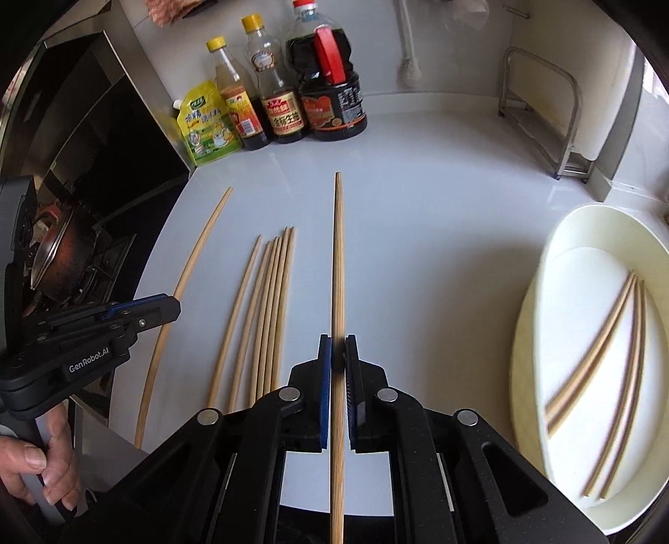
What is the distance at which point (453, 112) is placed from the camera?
1.254ft

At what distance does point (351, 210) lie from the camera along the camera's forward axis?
296 millimetres

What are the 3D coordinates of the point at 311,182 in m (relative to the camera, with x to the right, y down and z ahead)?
(-0.034, -0.145, 0.340)

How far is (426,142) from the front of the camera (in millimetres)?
340

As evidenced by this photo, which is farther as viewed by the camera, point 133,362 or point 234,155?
point 234,155

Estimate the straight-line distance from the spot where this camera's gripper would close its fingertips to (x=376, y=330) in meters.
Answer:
0.097

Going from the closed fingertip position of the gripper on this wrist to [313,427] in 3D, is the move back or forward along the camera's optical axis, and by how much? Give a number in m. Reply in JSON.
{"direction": "back", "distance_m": 0.060}

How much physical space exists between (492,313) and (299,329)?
0.180 meters

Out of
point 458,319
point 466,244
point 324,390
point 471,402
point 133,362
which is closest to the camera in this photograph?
point 324,390

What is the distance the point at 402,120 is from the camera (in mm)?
388

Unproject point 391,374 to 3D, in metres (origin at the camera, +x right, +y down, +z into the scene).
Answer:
(0.046, 0.073, 0.199)

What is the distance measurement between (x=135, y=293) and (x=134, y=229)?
0.213 meters

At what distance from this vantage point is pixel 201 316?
0.887ft

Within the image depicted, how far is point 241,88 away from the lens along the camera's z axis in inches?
12.55

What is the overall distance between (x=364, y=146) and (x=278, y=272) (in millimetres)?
249

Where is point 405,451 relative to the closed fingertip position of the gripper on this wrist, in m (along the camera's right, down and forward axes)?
(0.017, 0.006, -0.075)

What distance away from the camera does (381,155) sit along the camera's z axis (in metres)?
0.342

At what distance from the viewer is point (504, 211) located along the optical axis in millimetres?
250

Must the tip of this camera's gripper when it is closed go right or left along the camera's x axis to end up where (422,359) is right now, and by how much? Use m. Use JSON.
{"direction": "right", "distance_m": 0.071}

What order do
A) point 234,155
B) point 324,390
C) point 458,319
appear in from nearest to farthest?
point 324,390
point 458,319
point 234,155

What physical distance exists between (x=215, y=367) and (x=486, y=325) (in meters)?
0.265

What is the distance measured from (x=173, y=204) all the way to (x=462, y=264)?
51.1 centimetres

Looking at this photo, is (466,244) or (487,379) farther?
(466,244)

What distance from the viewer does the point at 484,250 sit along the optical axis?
0.765 feet

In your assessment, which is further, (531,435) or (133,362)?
(133,362)

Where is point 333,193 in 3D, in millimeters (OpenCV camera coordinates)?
(-3, -118, 318)

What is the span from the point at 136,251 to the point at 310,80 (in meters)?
0.436
